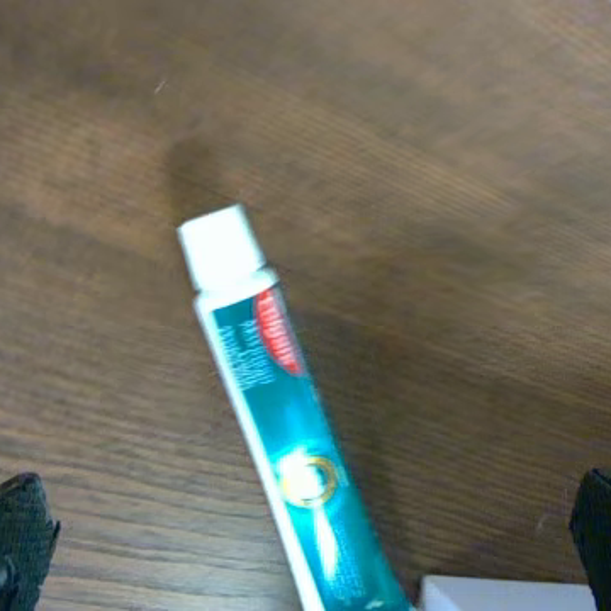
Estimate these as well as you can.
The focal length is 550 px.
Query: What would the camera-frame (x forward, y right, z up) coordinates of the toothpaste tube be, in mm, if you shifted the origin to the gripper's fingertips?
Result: [64, 7, -43]
